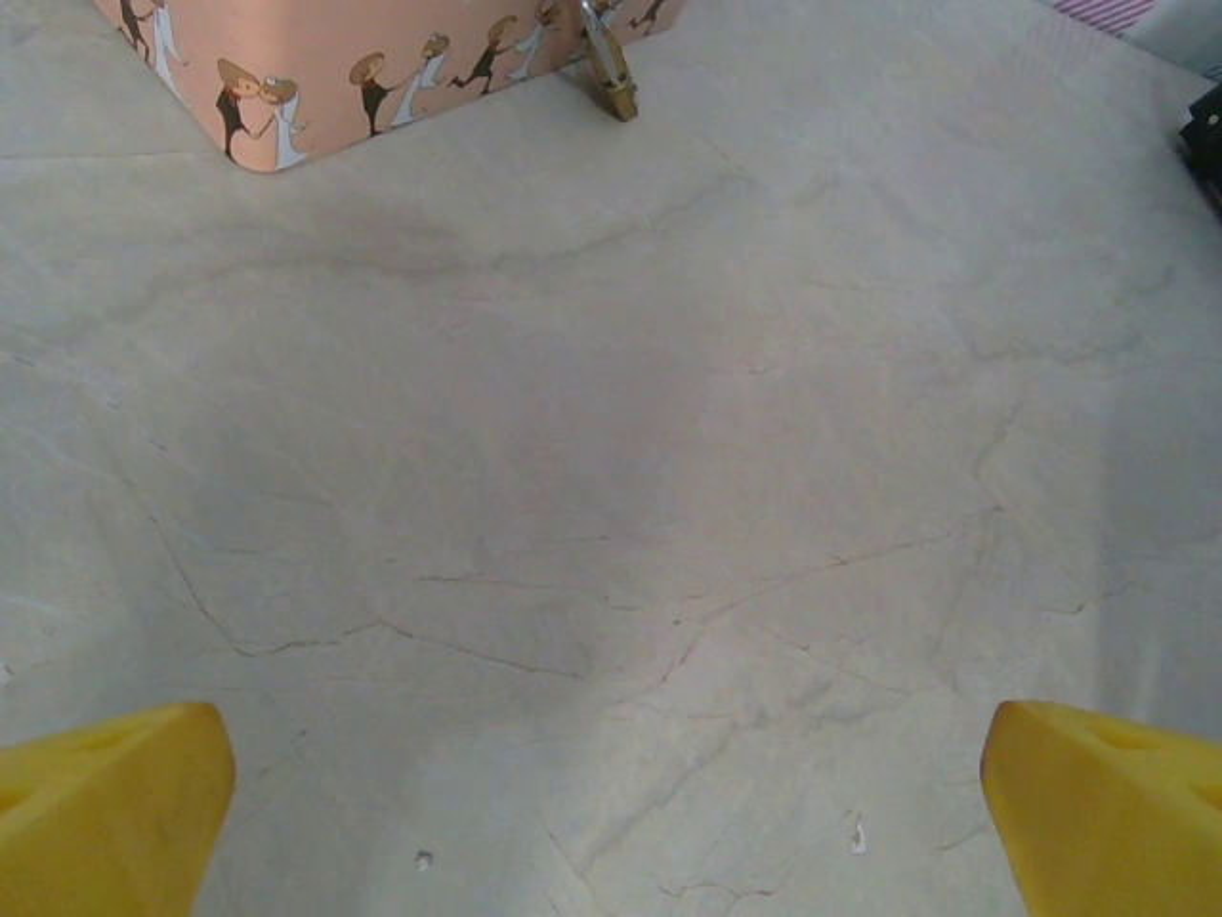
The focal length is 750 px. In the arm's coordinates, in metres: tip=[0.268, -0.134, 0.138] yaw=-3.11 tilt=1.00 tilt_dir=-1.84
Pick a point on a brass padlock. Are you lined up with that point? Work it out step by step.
Brass padlock: pixel (608, 79)
Where the gripper would land if lowered straight down: (409, 801)
Offset right in the image ≈ 0.043 m
Offset up in the image ≈ 0.262 m
Image right, in the arm's axes = (cos(yaw), sin(yaw)) = (cos(-3.11), sin(-3.11)) = (-1.000, -0.032)
Image up, in the arm's axes = (-sin(yaw), cos(yaw)) = (0.032, -1.000)
Move = offset right · image right + offset up · image up = 0.043 · (-1.000, -0.032) + 0.262 · (0.032, -1.000) = (-0.035, -0.263) m
New position = tip + move = (0.268, -0.134) + (-0.035, -0.263) = (0.233, -0.397) m
Distance to move = √((-0.035)² + (-0.263)²) = 0.265 m
Lined up (within 0.02 m)? 0.265 ≥ 0.02, so no
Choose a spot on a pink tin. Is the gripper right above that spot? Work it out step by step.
Pink tin: pixel (365, 58)
Where the gripper would land if lowered straight down: (409, 801)
Offset right in the image ≈ -0.046 m
Offset up in the image ≈ 0.206 m
Image right, in the arm's axes = (cos(yaw), sin(yaw)) = (cos(-3.11), sin(-3.11)) = (-1.000, -0.032)
Image up, in the arm's axes = (-sin(yaw), cos(yaw)) = (0.032, -1.000)
Move = offset right · image right + offset up · image up = -0.046 · (-1.000, -0.032) + 0.206 · (0.032, -1.000) = (0.053, -0.205) m
New position = tip + move = (0.268, -0.134) + (0.053, -0.205) = (0.321, -0.339) m
Distance to move = √(0.053² + (-0.205)²) = 0.212 m
Lined up (within 0.02 m)? 0.212 ≥ 0.02, so no
